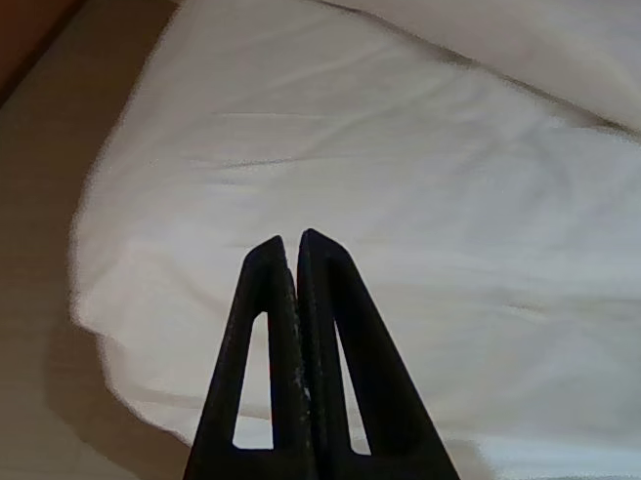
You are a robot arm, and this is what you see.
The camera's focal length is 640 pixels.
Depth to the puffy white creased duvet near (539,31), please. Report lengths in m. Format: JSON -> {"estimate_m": 0.610}
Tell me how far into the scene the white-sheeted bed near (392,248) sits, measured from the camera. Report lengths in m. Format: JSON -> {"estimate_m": 0.516}
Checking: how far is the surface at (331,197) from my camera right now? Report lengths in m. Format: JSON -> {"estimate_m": 0.536}
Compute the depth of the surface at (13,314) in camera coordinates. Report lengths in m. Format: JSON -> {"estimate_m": 1.147}
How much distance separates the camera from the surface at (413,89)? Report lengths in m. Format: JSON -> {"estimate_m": 0.661}
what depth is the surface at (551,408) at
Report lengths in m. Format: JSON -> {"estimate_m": 0.585}
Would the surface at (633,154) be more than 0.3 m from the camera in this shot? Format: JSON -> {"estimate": true}
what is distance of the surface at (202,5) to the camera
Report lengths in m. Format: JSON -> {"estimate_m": 0.856}
